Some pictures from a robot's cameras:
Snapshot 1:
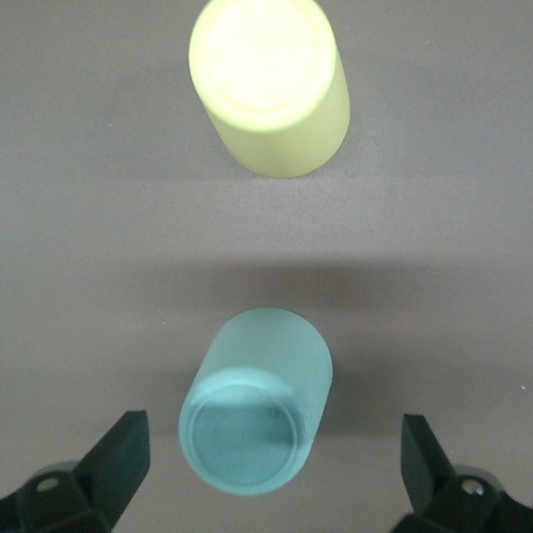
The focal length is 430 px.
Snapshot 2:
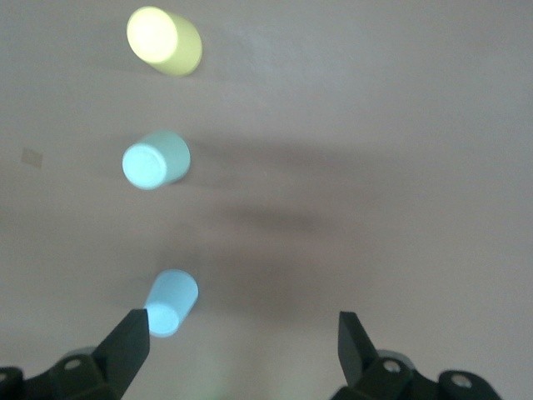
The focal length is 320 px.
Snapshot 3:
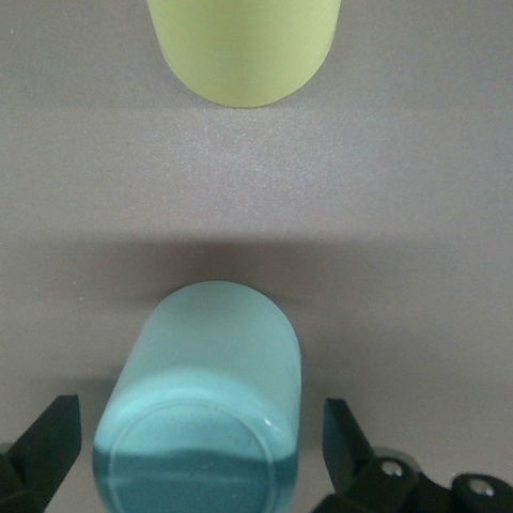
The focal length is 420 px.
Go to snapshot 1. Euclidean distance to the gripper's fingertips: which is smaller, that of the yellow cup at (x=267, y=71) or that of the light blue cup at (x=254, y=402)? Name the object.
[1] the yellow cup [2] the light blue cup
2

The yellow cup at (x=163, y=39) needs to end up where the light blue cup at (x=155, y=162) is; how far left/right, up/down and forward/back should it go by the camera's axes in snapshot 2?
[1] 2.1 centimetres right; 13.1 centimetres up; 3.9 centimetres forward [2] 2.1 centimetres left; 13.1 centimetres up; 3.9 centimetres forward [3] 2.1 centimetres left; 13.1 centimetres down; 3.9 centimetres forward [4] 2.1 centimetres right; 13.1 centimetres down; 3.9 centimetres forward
3

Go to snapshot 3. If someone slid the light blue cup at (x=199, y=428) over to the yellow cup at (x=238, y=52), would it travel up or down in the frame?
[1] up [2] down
1

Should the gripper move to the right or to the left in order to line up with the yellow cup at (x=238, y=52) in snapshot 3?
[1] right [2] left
1

